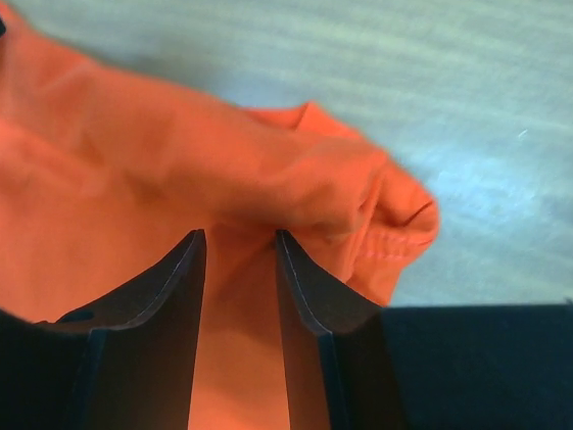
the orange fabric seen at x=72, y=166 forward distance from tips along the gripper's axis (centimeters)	4.6
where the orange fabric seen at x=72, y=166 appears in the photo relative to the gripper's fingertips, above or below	above
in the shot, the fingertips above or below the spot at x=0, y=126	below
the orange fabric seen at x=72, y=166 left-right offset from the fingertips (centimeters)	7.9 to the left
